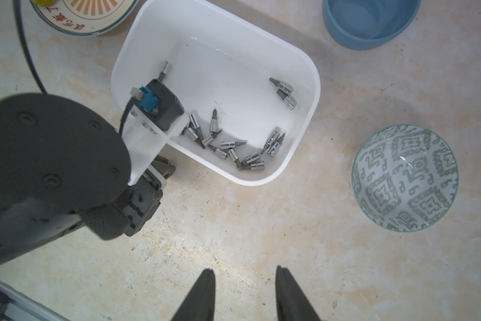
So is the small blue bowl located at (371,17) closer to the fingertips, or the grey-green patterned bowl located at (405,177)? Answer in JSON.
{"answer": "grey-green patterned bowl"}
How far left or right of the fingertips is the white storage box located at (305,66)? [centimeters] Answer in JSON. Positive means right.
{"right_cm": 7.1}
10 centimetres forward along the gripper axis — would that still leave it short of the white storage box located at (305,66)? Answer in JSON.
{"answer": true}
In the gripper frame, what's the up/down move from the current aim to the white storage box located at (305,66)? [centimeters] Answer in JSON. Count up as positive.
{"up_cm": 8.8}
